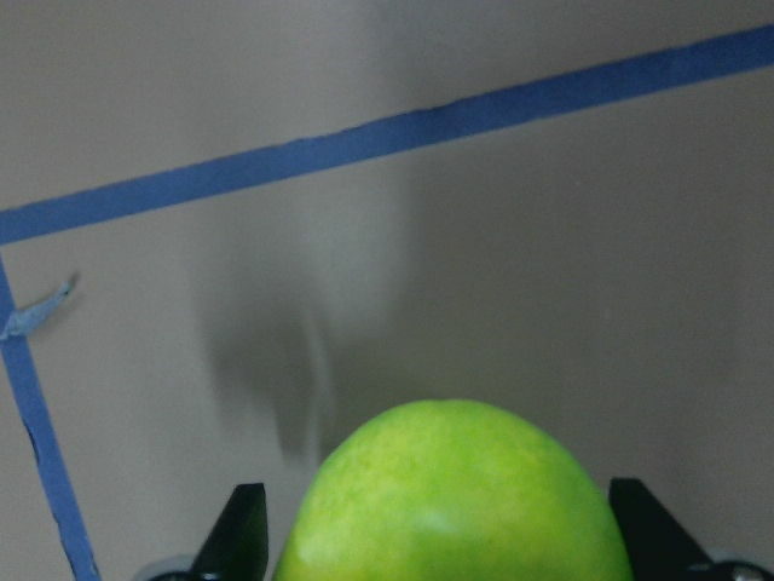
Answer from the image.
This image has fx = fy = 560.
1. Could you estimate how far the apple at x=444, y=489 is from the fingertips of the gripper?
3.6 cm
